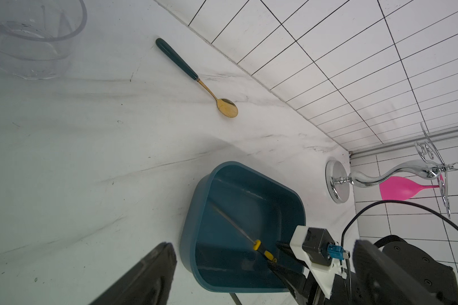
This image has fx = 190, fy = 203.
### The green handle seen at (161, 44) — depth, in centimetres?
33.2 centimeters

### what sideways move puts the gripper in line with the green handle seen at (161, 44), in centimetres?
Left by 16.8 centimeters

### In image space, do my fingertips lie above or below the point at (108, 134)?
Below

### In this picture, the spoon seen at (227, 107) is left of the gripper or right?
Left

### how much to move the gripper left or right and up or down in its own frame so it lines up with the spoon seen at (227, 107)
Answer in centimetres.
Left by 6.5 centimeters / down by 3.5 centimeters

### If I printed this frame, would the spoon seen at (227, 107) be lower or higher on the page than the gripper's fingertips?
Higher

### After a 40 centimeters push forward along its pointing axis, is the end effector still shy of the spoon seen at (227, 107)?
No

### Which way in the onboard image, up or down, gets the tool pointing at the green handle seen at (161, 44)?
Up

